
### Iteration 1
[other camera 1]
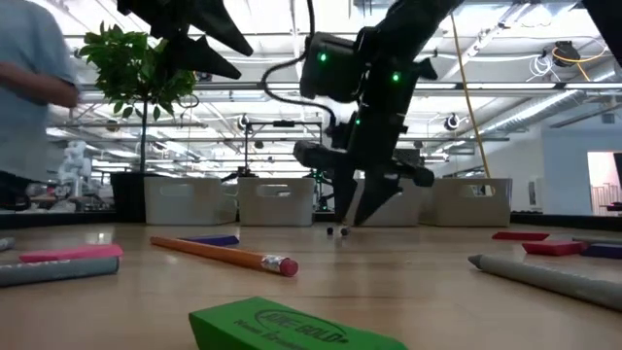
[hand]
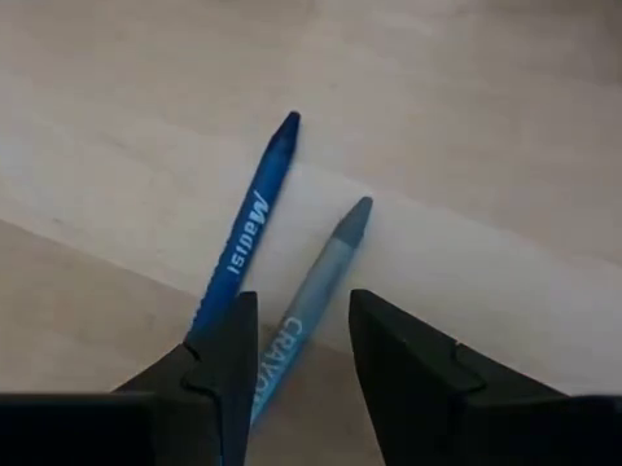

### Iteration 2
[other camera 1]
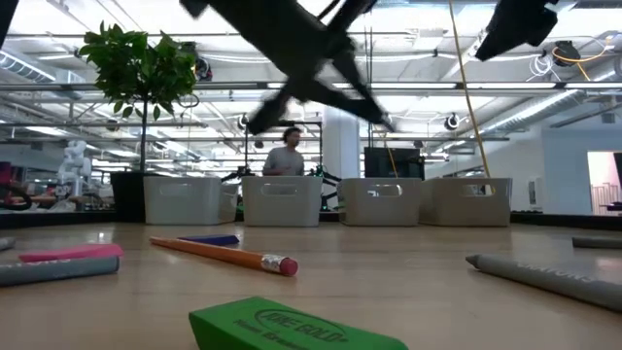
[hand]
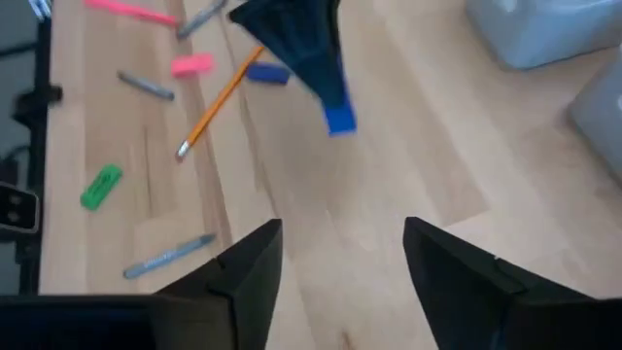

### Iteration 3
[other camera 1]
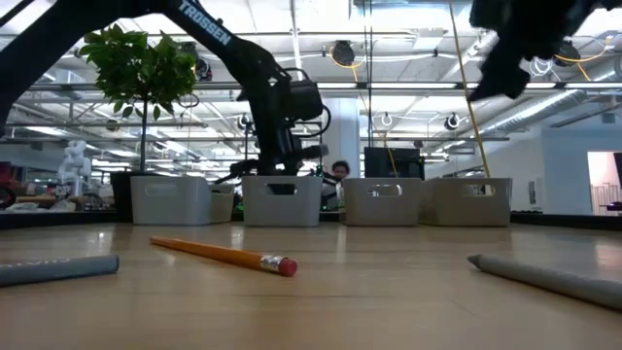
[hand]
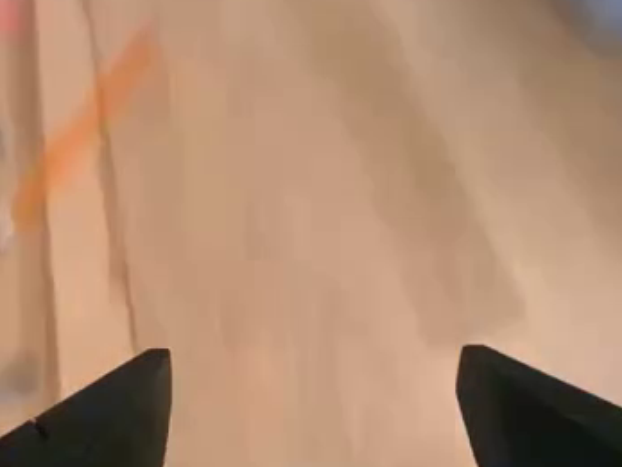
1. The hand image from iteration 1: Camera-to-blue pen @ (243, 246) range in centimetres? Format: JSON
{"answer_cm": 12.1}
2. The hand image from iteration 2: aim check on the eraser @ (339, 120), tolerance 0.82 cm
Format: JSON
{"answer": false}
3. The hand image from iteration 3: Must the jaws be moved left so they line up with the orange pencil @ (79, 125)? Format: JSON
{"answer": true}
